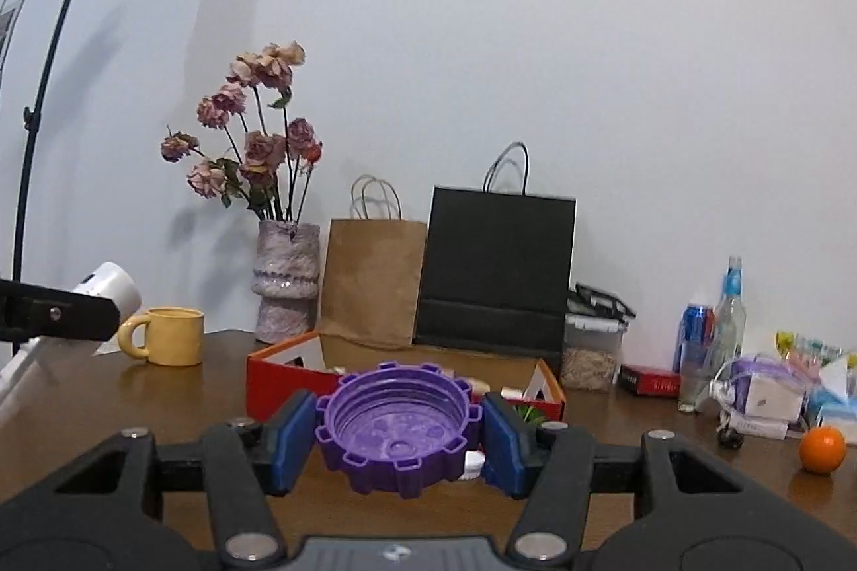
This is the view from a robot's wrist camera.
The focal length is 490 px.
Q: Is the purple toothed lid narrow enough for the robot's fingers, which open to 2 centimeters?
(1) Yes (2) No
A: (2) No
Q: If the robot picked up the cardboard box at <274, 374> and set it down at the purple toothed lid, would the object move farther from the camera or closer to the camera?
(1) farther (2) closer
A: (2) closer
Q: If we moved the cardboard box at <274, 374> instead of the camera, which way sideways would it need to go to be horizontally centred in the photo?
(1) right (2) left
A: (1) right
